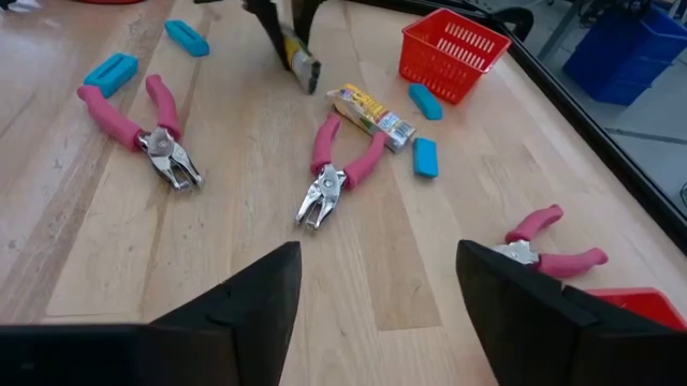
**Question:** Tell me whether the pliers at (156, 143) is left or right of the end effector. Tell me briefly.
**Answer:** The pliers at (156, 143) is positioned to the gripper's left.

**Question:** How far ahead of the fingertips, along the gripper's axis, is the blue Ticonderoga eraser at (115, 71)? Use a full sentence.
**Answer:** Along where the gripper points, the separation between its tips and the blue Ticonderoga eraser at (115, 71) is 23.4 cm.

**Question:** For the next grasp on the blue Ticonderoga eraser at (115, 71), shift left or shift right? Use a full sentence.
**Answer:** To line up with the blue Ticonderoga eraser at (115, 71), the gripper must shift left.

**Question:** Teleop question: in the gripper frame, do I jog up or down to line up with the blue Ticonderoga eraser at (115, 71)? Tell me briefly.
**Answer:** Move up.

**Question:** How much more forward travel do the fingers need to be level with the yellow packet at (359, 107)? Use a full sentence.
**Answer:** The along-axis distance from the fingertips to the yellow packet at (359, 107) works out to 26.2 cm.

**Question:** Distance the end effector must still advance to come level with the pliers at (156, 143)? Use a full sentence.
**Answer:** The approach-axis offset between the TCP and the pliers at (156, 143) is 16.3 cm.

